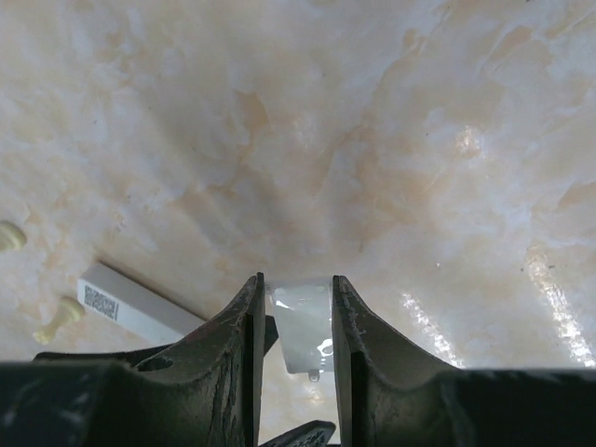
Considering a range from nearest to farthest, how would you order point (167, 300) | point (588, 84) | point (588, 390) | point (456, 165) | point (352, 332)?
1. point (588, 390)
2. point (352, 332)
3. point (588, 84)
4. point (456, 165)
5. point (167, 300)

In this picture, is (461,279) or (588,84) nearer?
(588,84)

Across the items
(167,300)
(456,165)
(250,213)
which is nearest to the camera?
(456,165)

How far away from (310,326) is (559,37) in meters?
0.138

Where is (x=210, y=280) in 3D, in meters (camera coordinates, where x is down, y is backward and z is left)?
(0.039, -0.279, 0.060)

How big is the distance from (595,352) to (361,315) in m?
0.183

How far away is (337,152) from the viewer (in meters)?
0.190

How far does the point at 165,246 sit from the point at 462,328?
0.195 meters

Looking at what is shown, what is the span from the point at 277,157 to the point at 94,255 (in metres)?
0.187

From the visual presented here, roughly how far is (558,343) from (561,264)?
55 mm

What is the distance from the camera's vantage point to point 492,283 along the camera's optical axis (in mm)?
204

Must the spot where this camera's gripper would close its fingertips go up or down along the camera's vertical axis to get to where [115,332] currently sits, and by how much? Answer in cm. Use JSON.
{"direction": "down", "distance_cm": 7.9}

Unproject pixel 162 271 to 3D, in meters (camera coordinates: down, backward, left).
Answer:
(0.034, -0.291, 0.097)

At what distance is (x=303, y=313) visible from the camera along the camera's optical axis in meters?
0.157

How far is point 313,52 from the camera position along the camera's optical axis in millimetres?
167

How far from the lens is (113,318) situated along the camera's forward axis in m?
0.310

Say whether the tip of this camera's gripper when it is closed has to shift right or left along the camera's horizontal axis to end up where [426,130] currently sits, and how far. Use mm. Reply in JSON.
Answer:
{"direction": "right", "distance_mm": 54}

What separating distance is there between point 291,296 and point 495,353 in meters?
0.149

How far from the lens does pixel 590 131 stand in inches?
5.85

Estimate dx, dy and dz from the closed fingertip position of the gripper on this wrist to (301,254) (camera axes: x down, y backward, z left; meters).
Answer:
(-0.003, -0.087, -0.001)

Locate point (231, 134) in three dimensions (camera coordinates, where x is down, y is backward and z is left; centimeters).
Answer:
(-4.5, -20.4, 3.3)

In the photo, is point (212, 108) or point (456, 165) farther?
point (212, 108)

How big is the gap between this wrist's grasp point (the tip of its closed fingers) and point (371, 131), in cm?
7.6

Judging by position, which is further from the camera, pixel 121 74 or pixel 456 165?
pixel 121 74

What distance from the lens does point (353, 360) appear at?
0.077 m

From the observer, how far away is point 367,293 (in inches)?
9.34

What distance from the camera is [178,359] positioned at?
0.073m
